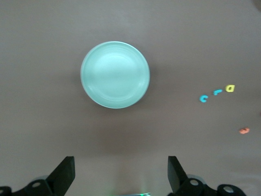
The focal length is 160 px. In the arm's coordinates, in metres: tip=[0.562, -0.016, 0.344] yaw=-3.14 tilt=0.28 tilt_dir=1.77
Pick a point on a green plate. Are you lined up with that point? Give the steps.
Green plate: pixel (115, 74)
Spot straight below the gripper: (121, 80)
Error right in the picture ≈ -0.019 m
Error up in the picture ≈ 0.017 m
Picture right, in the arm's axes = (cos(yaw), sin(yaw)) = (cos(-3.14), sin(-3.14)) = (-1.000, -0.002)
Picture up, in the arm's axes = (-sin(yaw), cos(yaw)) = (0.002, -1.000)
Move = error right × picture right + error up × picture up = -0.019 × (-1.000, -0.002) + 0.017 × (0.002, -1.000) = (0.019, -0.017) m
New position = tip + move = (0.562, -0.016) + (0.019, -0.017) = (0.581, -0.033) m
Length of the move = √(0.019² + (-0.017)²) = 0.025 m
Lined up (within 0.02 m)? 0.025 ≥ 0.02, so no
